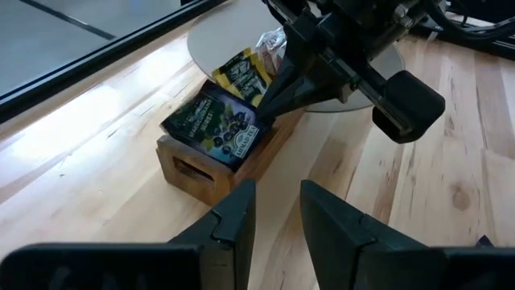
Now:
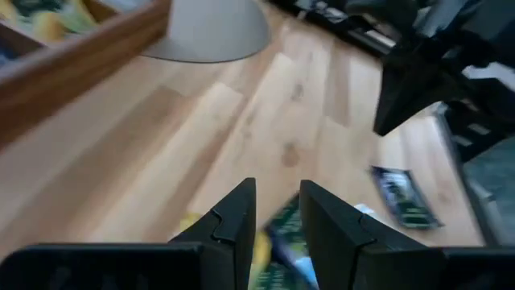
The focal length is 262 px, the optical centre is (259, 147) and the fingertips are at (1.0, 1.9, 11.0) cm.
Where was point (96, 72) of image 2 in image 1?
[278, 139]
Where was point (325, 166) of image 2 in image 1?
[501, 207]
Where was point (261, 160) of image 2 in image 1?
[431, 203]
